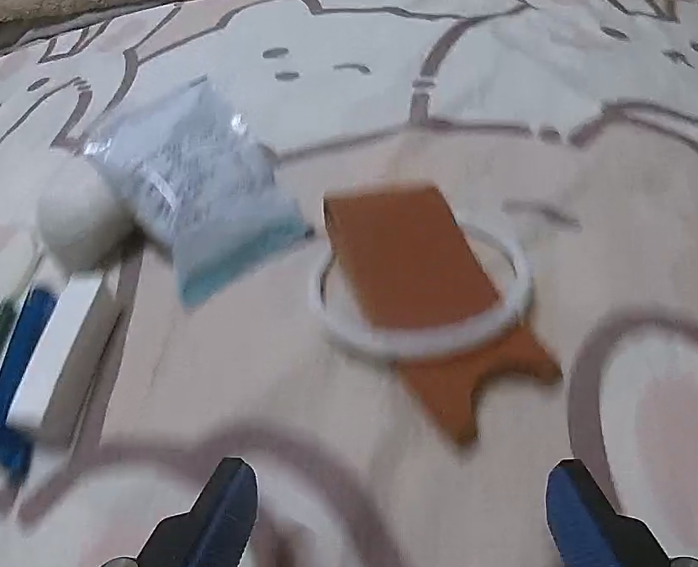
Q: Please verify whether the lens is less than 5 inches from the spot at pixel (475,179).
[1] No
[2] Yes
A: 1
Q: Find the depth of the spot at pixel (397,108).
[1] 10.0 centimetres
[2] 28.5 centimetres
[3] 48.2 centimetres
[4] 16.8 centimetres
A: 2
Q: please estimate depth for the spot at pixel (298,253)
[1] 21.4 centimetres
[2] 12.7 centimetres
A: 1
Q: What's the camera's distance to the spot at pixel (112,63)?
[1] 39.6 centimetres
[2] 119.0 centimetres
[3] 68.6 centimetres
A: 1
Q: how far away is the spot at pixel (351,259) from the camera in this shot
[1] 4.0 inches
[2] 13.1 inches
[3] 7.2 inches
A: 3
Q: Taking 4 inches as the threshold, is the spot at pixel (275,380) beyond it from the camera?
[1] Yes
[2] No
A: 1
